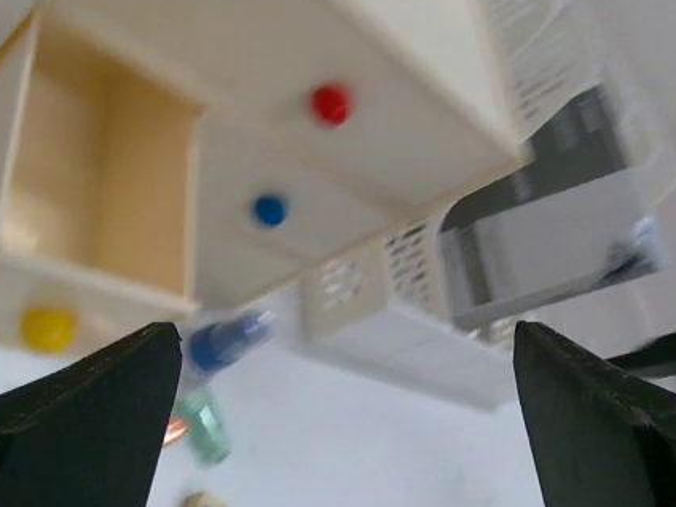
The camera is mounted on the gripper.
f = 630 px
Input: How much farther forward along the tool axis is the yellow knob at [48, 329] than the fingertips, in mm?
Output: Still 41 millimetres.
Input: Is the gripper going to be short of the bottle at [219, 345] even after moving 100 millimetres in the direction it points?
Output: no
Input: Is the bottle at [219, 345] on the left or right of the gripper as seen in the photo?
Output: It's left for the bottle at [219, 345].
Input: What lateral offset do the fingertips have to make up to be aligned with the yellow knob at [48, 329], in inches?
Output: It comes to 4.2 inches left.
